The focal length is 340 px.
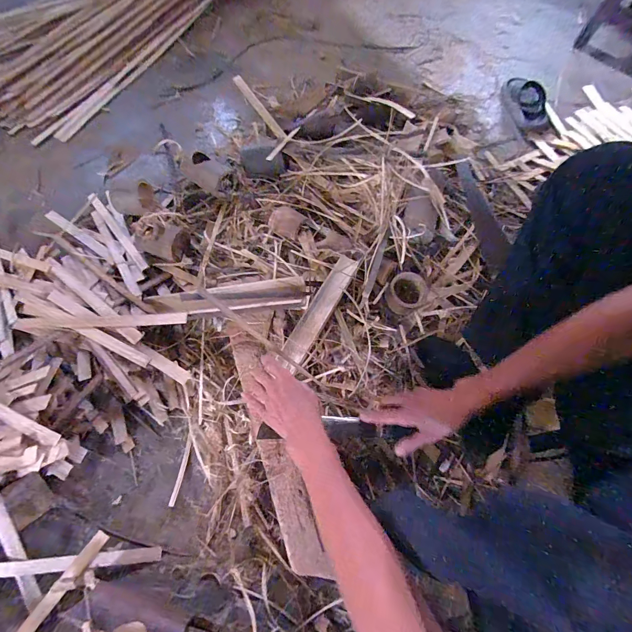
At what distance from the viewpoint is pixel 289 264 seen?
0.727 m

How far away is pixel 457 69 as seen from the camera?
1.141 meters

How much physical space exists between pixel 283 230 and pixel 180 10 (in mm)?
1013

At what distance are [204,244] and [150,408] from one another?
0.374 metres

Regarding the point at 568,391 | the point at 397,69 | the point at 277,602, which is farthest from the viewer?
the point at 397,69

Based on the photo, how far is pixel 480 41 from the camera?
3.889 ft

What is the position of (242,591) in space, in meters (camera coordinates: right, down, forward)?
(-0.108, 0.408, 0.497)

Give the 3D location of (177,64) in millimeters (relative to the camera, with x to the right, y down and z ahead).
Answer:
(-513, -936, 1247)

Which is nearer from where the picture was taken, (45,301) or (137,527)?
(137,527)

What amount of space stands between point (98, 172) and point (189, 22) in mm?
732

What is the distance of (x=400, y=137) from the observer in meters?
0.838

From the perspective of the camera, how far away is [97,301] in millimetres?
672

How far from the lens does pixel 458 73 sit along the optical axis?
3.725 ft

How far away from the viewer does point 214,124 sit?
0.991 meters

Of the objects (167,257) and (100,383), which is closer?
(100,383)

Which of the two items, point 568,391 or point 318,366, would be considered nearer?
point 568,391

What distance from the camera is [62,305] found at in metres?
0.661

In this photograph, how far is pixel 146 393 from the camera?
61.0 centimetres

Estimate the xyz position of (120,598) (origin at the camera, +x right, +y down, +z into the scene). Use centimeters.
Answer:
(-27.5, 39.8, 47.4)

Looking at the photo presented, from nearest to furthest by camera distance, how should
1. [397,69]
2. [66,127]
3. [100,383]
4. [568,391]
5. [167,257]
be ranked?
[568,391] < [100,383] < [167,257] < [66,127] < [397,69]

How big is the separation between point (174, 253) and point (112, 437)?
39.1 centimetres

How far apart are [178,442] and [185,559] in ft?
0.581

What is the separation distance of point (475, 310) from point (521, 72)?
36.83 inches
